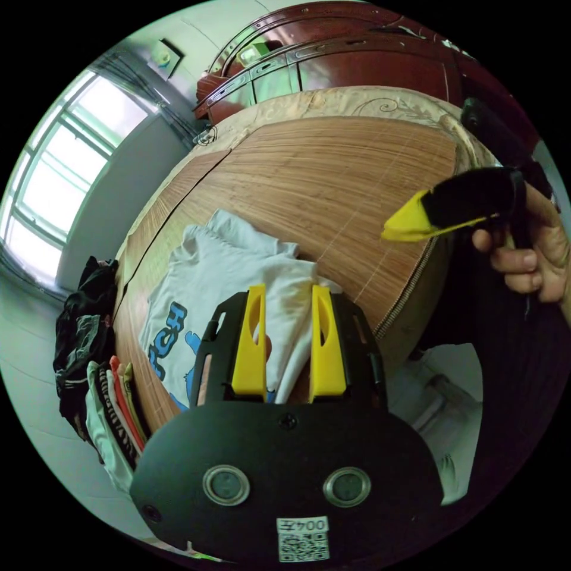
Of point (350, 286) and point (414, 418), the camera is closer to point (350, 286).
Of point (228, 290) and point (427, 359), the camera is closer to point (228, 290).
Of point (138, 288) and point (340, 207), the camera is closer to point (340, 207).
Straight-line distance, point (138, 288) to point (414, 418): 1.318 m.
Going straight from point (340, 207) to point (228, 290) covers 0.232 m.
Straight-line distance, point (350, 286) to point (162, 204): 1.156 m.
Relative to the camera, point (162, 204) sits at a depth of 0.781 m.
